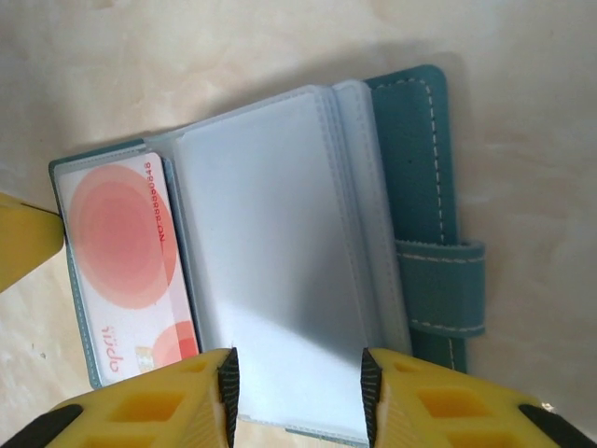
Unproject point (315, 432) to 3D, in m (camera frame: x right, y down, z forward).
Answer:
(0.005, 0.061, 0.108)

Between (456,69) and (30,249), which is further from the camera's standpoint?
(30,249)

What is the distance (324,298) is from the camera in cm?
9.6

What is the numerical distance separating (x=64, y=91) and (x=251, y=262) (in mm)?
114

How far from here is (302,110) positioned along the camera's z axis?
0.087 m

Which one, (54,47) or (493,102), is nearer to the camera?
(493,102)

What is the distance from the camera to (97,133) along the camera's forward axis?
145 millimetres

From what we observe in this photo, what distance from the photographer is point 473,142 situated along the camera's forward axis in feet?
0.282

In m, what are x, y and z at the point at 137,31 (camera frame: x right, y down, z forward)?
(-0.056, -0.068, 0.126)

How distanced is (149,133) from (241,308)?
7.2 centimetres

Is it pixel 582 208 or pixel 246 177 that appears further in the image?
pixel 246 177

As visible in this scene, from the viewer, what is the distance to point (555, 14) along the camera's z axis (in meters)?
0.075

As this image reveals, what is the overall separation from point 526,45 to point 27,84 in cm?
18.8

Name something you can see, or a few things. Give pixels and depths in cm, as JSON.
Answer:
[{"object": "card holder", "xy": [410, 140], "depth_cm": 8.7}]

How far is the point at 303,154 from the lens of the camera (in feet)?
0.290

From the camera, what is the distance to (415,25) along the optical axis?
8.7 cm

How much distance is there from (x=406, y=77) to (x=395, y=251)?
4.3 centimetres

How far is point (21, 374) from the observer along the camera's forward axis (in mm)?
213
